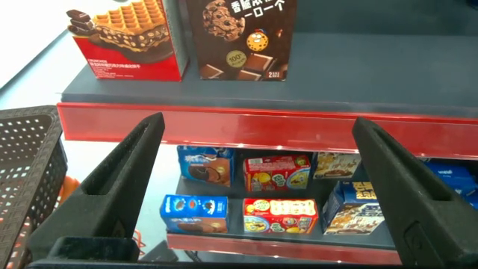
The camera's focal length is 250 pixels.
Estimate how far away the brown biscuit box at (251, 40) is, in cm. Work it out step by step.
True size ≈ 8.8 cm
Opposite edges: (194, 40), (291, 40)
Size in the image = 291 - 194 = 97 px
Distance = focal length × true size / size in the image = 250 × 8.8 / 97 = 22.7 cm
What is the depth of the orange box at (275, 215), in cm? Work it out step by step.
True size ≈ 15.0 cm
Opposite edges: (244, 215), (318, 216)
Size in the image = √((318 - 244)² + (216 - 215)²) = 74 px
Distance = focal length × true size / size in the image = 250 × 15.0 / 74 = 50.7 cm
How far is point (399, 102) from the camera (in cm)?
22.3
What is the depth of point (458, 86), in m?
0.237
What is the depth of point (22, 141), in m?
0.338
